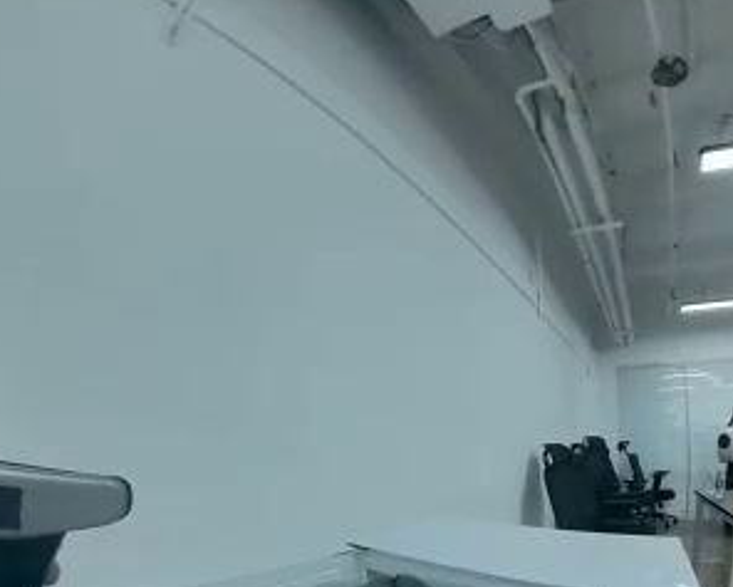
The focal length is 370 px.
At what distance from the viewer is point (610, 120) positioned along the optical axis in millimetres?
2645

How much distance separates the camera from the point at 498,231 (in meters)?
2.220

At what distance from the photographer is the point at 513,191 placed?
8.826 ft

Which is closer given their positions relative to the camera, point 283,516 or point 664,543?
point 664,543

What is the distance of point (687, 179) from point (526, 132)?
1.837 meters

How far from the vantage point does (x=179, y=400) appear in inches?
25.28

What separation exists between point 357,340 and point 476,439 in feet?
2.728

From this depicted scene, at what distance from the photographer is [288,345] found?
86.9 cm

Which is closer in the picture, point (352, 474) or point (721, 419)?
point (352, 474)

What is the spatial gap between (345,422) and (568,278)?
12.073ft

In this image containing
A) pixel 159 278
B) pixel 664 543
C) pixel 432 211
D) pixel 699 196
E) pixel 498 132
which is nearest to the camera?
pixel 664 543

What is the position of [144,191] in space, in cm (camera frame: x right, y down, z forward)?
(-42.7, -21.4, 70.2)

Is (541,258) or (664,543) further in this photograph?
(541,258)

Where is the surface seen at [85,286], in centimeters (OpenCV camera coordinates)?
(-47.7, -3.7, 57.8)

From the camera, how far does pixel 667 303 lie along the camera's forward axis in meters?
4.402

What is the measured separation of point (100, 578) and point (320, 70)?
1433 millimetres

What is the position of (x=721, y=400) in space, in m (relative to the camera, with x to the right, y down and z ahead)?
(4.535, 1.054, 3.467)

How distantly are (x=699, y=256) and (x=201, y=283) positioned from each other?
18.417ft

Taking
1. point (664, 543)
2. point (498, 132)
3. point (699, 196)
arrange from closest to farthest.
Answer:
point (664, 543) < point (498, 132) < point (699, 196)

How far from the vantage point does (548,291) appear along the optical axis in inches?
115.59

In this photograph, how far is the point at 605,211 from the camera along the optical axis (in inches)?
93.28

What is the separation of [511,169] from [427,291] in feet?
6.008

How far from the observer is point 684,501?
3315 millimetres
